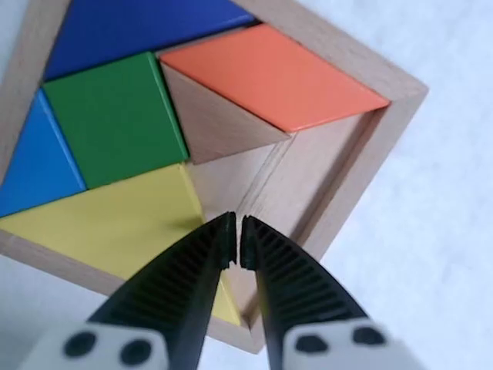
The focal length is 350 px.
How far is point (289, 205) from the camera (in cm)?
13.3
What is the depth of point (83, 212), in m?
0.124
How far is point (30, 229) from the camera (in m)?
0.124
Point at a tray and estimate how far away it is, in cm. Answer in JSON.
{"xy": [358, 173], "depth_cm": 12.6}
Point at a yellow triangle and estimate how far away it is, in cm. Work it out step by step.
Position in the image: (116, 223)
Opposite edges: (91, 189), (119, 276)
Size in the image = sqrt((119 - 91)^2 + (276 - 189)^2) = 91 px
Real size: about 3.5 cm
Distance from the camera = focal length * real size / size in the image = 350 * 3.5 / 91 = 13.5 cm
